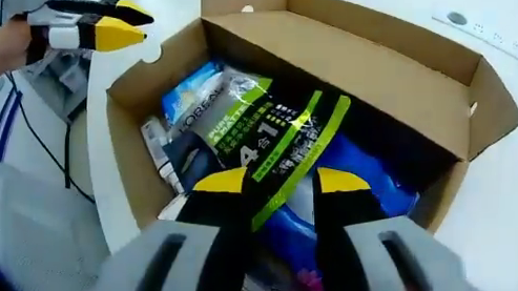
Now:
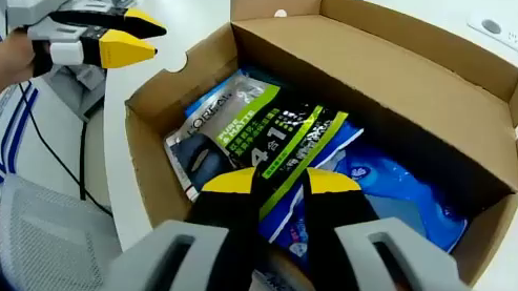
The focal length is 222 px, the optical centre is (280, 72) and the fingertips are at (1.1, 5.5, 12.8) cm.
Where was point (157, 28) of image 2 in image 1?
[146, 17]
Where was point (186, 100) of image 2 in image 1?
[162, 89]
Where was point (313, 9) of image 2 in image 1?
[280, 5]
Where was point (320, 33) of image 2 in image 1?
[286, 26]
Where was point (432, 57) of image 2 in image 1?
[393, 46]
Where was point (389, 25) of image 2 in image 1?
[352, 19]
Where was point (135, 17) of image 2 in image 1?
[125, 6]
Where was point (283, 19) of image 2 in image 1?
[250, 14]
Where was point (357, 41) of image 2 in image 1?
[321, 34]
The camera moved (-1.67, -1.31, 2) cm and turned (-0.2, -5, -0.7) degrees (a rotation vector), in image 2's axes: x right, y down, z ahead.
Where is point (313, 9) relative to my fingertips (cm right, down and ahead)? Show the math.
Match in image 1: (280, 5)
Lens distortion: small
Corrected for the turn = (280, 5) rotated by (0.2, 5, 0.7) degrees = (300, 4)
Shift in x = 300 - 313 = -13 px
Pixels from centre = 300 - 280 = 20 px
Depth = (focal length · move right - pixels from centre · move ahead) / shift = (222 · (-1.67) - 20 · 2) / (-13) = (-370.74 - 40) / (-13) = -410.74 / (-13) = 31.6 cm
Right of the camera ≈ 4.9 cm
Down from the camera ≈ -9.3 cm
Offset = (right, down, depth) - fingertips = (4.9, -9.3, 31.6) - (1.1, 5.5, 12.8) = (3.8, -14.8, 18.8) cm
Is that point where the fingertips would close? no
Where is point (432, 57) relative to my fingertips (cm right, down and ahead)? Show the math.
Match in image 1: (393, 46)
Lens distortion: too large to triangulate
Estimated depth ≈ 20.8 cm
Right of the camera ≈ 17.2 cm
Down from the camera ≈ -1.8 cm
Offset = (right, down, depth) - fingertips = (17.2, -1.8, 20.8) - (1.1, 5.5, 12.8) = (16.1, -7.3, 8.0) cm
Is that point where the fingertips would close? no
